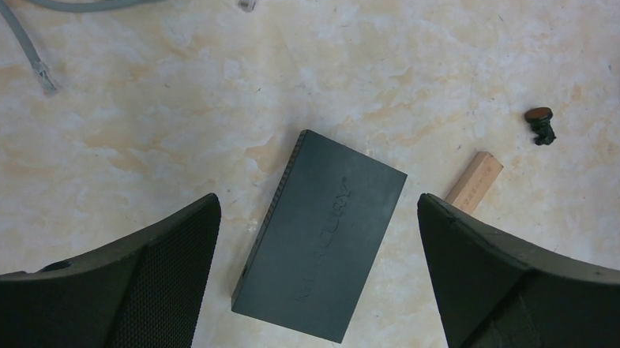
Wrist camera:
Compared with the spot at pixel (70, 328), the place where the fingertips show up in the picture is higher.
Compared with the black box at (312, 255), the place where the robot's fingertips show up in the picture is higher.
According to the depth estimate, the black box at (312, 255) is 28.4 cm from the camera.
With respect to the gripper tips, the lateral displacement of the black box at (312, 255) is 0.6 cm to the left.
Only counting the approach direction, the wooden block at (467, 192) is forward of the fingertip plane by 10.8 cm.
